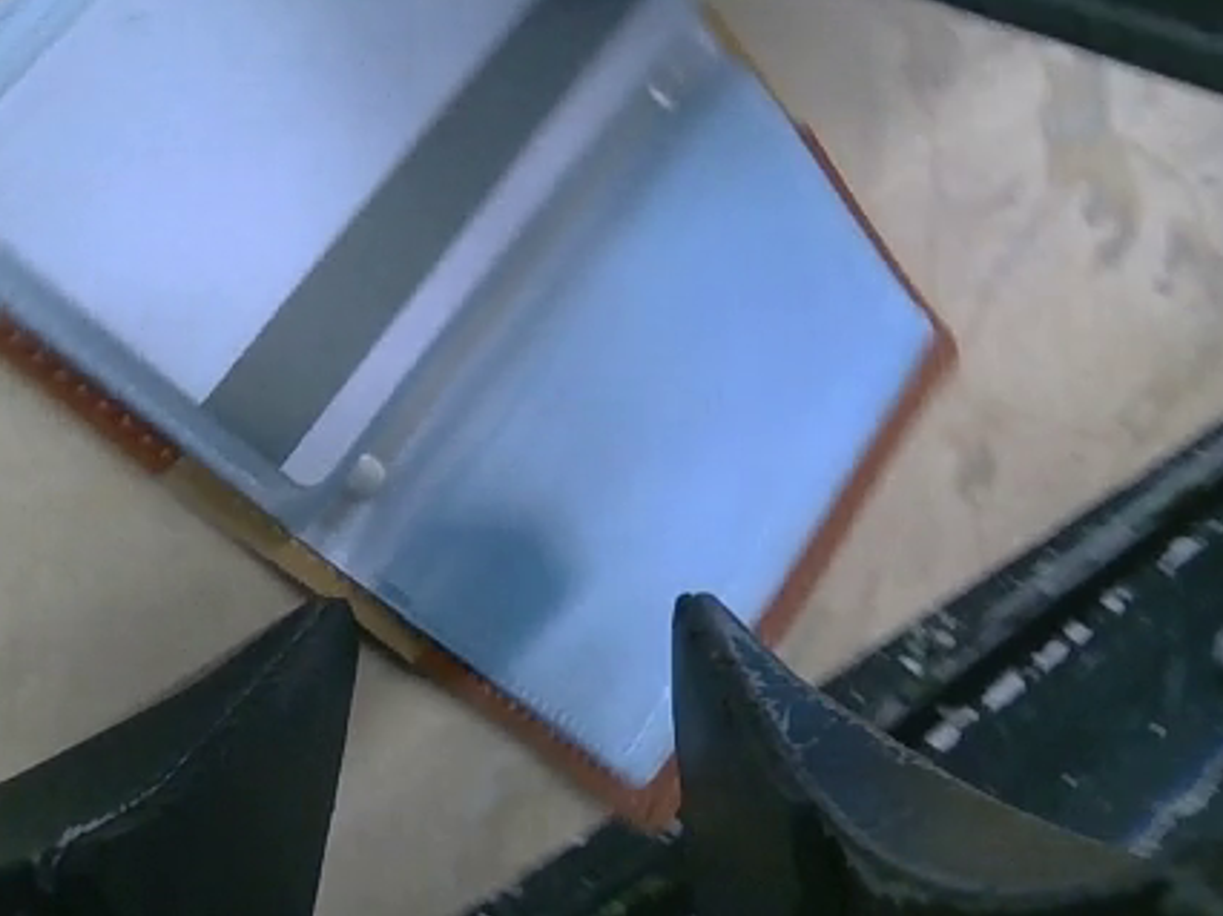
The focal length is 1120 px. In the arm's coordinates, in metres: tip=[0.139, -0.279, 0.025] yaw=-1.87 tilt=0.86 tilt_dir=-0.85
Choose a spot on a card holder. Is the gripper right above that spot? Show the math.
Card holder: pixel (386, 222)
Spot straight below the gripper: (483, 607)
Offset right in the image ~ -0.016 m
Offset up in the image ~ 0.051 m
Image right, in the arm's axes = (cos(yaw), sin(yaw)) = (cos(-1.87), sin(-1.87)) = (-0.295, -0.956)
Image up, in the arm's axes = (-sin(yaw), cos(yaw)) = (0.956, -0.295)
Move = offset right * image right + offset up * image up = -0.016 * (-0.295, -0.956) + 0.051 * (0.956, -0.295) = (0.053, 0.000) m
Target = tip + move = (0.139, -0.279) + (0.053, 0.000) = (0.192, -0.279) m
Length of the move = sqrt(0.053**2 + 0.000**2) = 0.053 m
Lined up (within 0.02 m)? 0.053 >= 0.02, so no
